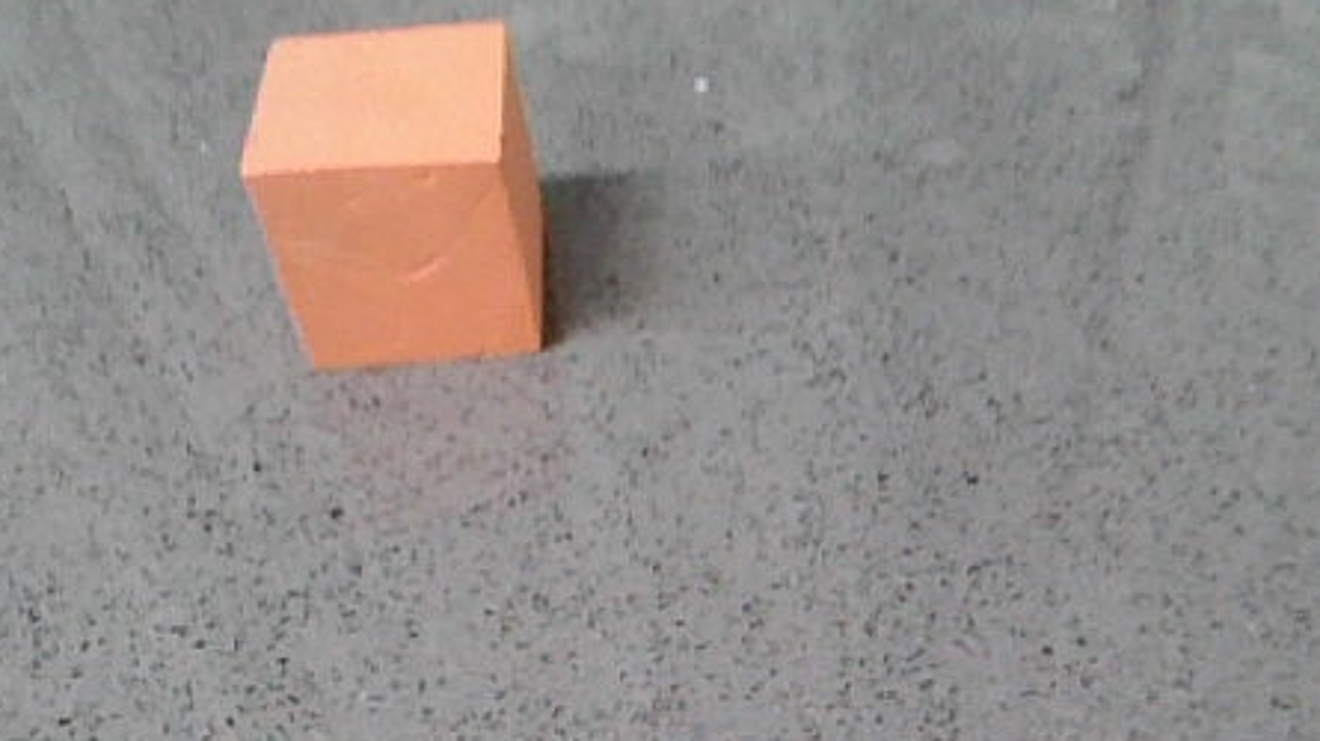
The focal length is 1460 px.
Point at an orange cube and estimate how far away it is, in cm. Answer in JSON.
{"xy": [387, 164], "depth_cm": 33.5}
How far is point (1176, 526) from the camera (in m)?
0.325
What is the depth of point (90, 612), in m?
0.329
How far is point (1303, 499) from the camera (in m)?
0.328
